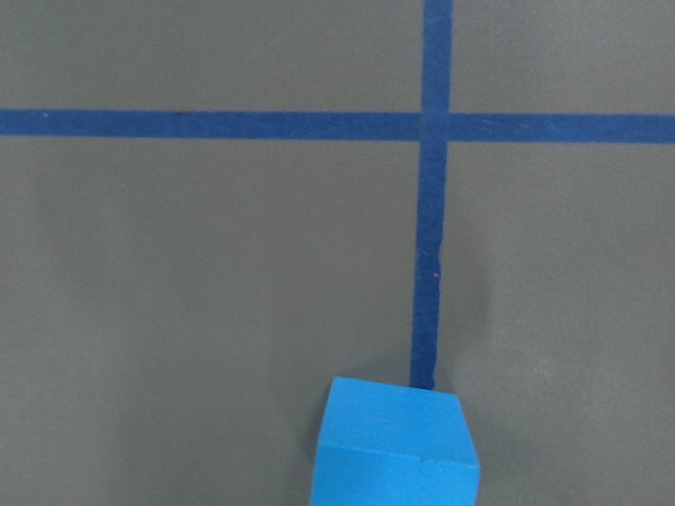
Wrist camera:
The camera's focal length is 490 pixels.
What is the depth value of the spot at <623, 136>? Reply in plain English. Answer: 17.9 centimetres or so.
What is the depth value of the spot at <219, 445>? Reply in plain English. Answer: 21.0 centimetres or so.
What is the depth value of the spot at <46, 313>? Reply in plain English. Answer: 20.9 centimetres or so.
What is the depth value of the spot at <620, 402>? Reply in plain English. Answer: 19.3 centimetres or so.
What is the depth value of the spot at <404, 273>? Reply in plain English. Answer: 19.3 centimetres or so.
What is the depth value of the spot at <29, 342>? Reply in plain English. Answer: 21.2 centimetres or so.
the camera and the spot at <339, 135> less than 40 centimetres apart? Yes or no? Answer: Yes
